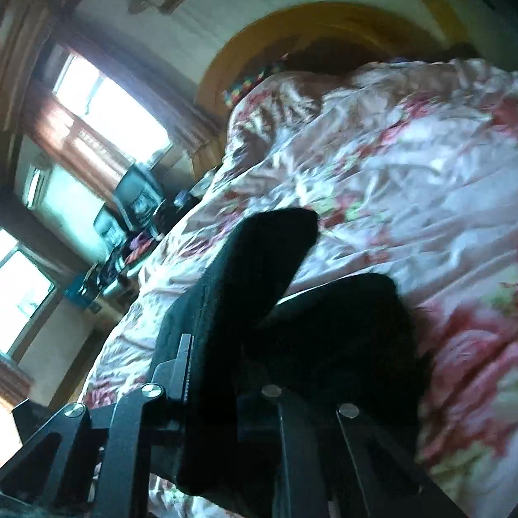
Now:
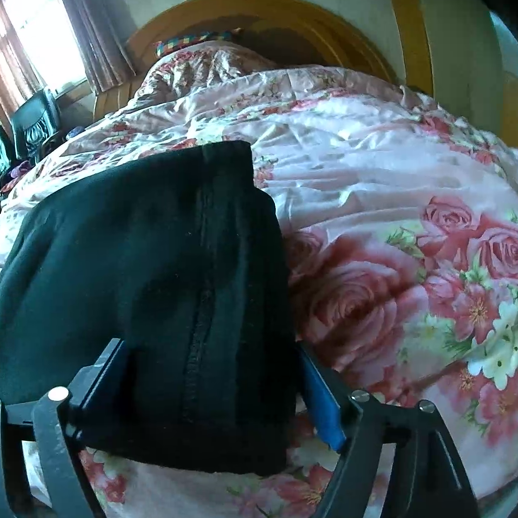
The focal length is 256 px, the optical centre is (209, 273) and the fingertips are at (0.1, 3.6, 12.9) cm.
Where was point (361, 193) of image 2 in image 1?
[469, 249]
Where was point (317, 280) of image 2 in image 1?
[439, 353]
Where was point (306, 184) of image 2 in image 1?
[423, 247]
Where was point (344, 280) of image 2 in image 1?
[459, 351]
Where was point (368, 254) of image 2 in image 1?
[478, 321]
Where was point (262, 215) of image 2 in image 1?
[386, 303]
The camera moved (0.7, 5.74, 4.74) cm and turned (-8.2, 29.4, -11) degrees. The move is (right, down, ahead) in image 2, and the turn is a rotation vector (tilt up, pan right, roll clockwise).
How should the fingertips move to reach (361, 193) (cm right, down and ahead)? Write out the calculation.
Match in image 1: (469, 249)
Lens distortion: too large to triangulate
Estimated depth ≈ 19.3 cm
Right of the camera ≈ 13.8 cm
Down from the camera ≈ -7.2 cm
From the fingertips = (right, down, depth) − fingertips = (13.8, -7.2, 19.3) − (0.1, 3.6, 12.9) = (13.7, -10.8, 6.4) cm
Would the fingertips close on that exact spot? no
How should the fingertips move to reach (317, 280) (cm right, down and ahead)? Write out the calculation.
Match in image 1: (439, 353)
Lens distortion: too large to triangulate
Estimated depth ≈ 15.7 cm
Right of the camera ≈ 7.1 cm
Down from the camera ≈ 0.4 cm
From the fingertips = (right, down, depth) − fingertips = (7.1, 0.4, 15.7) − (0.1, 3.6, 12.9) = (7.0, -3.2, 2.8) cm
Would the fingertips close on that exact spot? no
